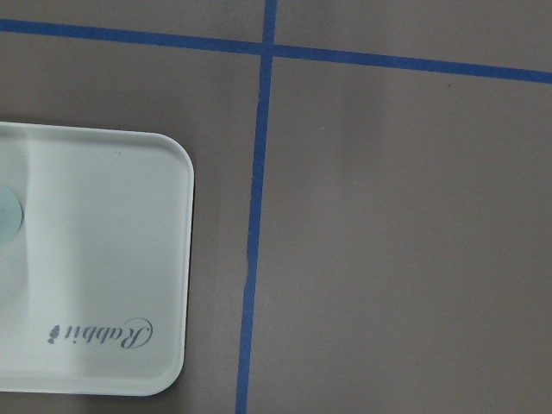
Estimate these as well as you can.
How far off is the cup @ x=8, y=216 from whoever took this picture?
33.3 cm or so.
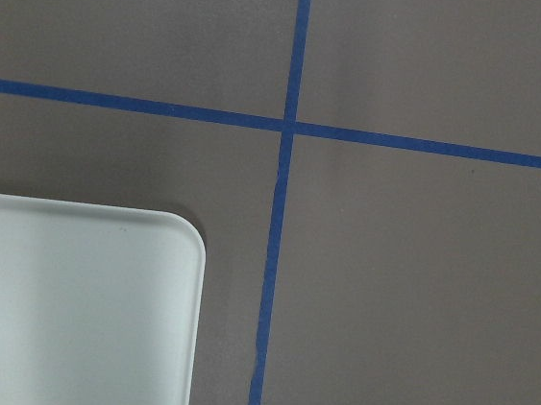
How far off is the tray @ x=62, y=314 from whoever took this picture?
34.3 cm or so.
